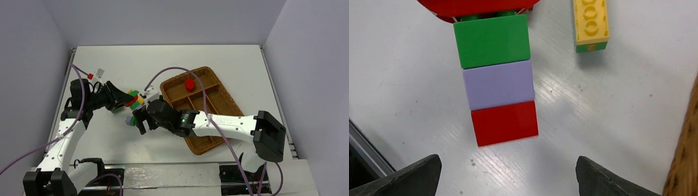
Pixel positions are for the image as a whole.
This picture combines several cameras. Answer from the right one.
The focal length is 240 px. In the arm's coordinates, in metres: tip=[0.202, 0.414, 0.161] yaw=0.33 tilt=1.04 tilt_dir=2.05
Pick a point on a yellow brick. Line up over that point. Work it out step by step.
Yellow brick: pixel (589, 15)
Going straight down, the gripper lands at: (542, 164)
Error right in the image ≈ 0.059 m
Error up in the image ≈ 0.147 m
Image right, in the arm's axes = (cos(yaw), sin(yaw)) = (cos(0.33), sin(0.33)) = (0.946, 0.324)
Image up, in the arm's axes = (-sin(yaw), cos(yaw)) = (-0.324, 0.946)
Move = error right × image right + error up × image up = 0.059 × (0.946, 0.324) + 0.147 × (-0.324, 0.946) = (0.008, 0.158) m
Goal = tip + move = (0.202, 0.414) + (0.008, 0.158) = (0.210, 0.572) m
Distance to move = √(0.008² + 0.158²) = 0.158 m
Lined up before the move (within 0.02 m)? 0.158 ≥ 0.02, so no
